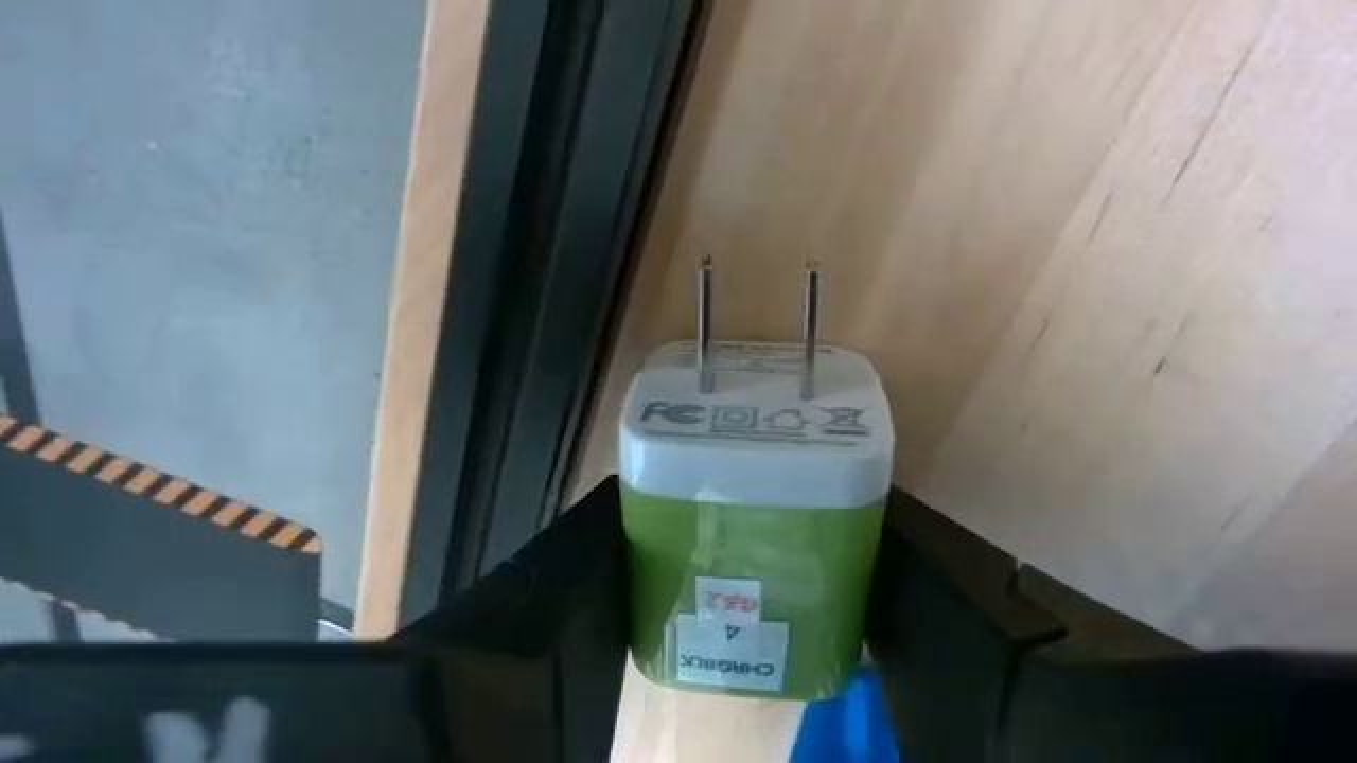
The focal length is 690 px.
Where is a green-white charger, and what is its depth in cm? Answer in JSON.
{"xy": [753, 530], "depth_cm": 7.6}
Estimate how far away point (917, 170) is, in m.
0.086
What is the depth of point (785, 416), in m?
0.079
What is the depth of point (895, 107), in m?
0.084
